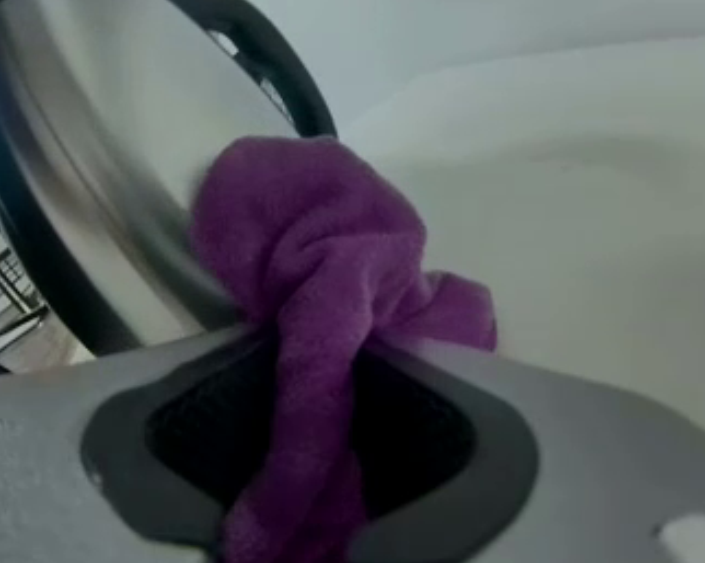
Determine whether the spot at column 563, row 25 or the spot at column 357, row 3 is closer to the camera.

the spot at column 563, row 25

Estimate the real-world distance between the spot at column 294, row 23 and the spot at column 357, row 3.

34.1 cm

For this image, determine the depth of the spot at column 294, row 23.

67.4 cm

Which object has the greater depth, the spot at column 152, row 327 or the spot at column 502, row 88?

the spot at column 502, row 88

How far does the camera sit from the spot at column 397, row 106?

41.0 cm

